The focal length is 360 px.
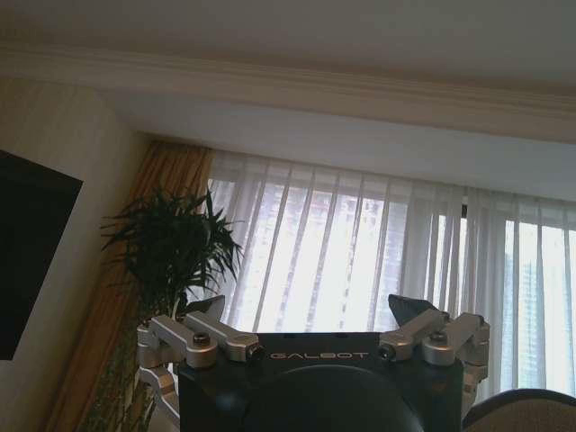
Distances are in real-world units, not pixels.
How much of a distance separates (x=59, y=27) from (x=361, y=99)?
178.7 cm

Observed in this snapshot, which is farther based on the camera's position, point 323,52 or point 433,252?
point 433,252

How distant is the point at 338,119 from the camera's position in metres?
1.956

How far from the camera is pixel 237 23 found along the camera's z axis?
5.732 ft

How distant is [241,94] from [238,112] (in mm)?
120

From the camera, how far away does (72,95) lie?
2.145 m

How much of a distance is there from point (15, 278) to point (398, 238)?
2292mm

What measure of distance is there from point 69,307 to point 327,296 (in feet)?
5.645

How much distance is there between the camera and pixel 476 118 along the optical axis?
1.817 meters

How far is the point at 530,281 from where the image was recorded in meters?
2.423

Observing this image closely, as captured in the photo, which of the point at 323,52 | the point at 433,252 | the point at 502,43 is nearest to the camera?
the point at 502,43

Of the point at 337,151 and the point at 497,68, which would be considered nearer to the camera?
the point at 497,68

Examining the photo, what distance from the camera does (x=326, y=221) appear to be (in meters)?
2.662

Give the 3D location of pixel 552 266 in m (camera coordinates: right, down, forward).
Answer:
(1.815, 0.326, 2.436)

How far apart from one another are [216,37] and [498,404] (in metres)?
2.312

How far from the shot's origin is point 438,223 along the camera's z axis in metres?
2.594

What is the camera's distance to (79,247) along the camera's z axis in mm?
2304

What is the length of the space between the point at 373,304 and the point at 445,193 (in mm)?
995

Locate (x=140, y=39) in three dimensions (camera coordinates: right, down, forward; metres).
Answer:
(-0.846, -1.027, 2.001)

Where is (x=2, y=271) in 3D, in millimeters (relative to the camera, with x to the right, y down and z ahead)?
(-1360, 244, 1663)

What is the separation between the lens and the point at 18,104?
216.2 centimetres

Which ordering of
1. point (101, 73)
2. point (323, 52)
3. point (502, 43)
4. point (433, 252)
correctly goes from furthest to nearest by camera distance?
point (433, 252) → point (101, 73) → point (323, 52) → point (502, 43)
